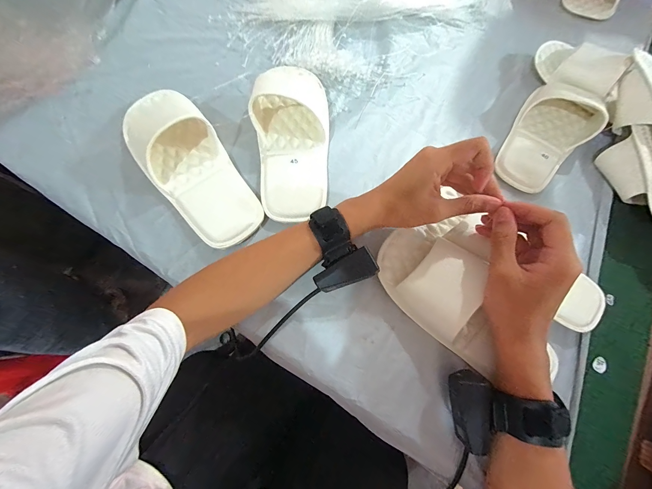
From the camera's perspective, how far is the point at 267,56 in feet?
1.486

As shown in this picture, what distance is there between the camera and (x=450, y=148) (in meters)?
0.259

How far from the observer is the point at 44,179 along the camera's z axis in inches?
15.09

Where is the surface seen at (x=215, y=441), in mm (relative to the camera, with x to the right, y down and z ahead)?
(-152, 272, 380)

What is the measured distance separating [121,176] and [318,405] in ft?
1.465

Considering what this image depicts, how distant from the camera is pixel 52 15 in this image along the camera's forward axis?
1.465ft

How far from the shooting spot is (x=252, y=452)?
38.5cm

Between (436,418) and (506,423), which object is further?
(436,418)

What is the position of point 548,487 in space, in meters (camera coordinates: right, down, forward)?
(0.191, 0.208, 0.236)

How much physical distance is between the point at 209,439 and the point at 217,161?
0.381 meters

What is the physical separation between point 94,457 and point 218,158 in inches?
12.62

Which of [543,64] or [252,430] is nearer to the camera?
[252,430]

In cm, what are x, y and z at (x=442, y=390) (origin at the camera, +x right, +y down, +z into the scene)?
(12.8, 16.1, 30.4)

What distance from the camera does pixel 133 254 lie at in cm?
34.9

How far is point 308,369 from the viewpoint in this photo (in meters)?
0.308

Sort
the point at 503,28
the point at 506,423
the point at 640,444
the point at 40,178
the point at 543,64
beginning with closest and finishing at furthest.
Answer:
the point at 506,423
the point at 640,444
the point at 40,178
the point at 543,64
the point at 503,28

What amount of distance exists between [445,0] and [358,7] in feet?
0.551

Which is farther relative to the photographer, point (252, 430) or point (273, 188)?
point (252, 430)

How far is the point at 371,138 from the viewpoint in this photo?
0.407m

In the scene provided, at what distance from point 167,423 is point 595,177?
0.706 metres

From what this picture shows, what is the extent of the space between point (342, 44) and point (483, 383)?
20.25 inches

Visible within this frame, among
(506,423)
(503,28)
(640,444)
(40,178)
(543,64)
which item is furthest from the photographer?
(503,28)

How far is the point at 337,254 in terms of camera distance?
30.4 centimetres
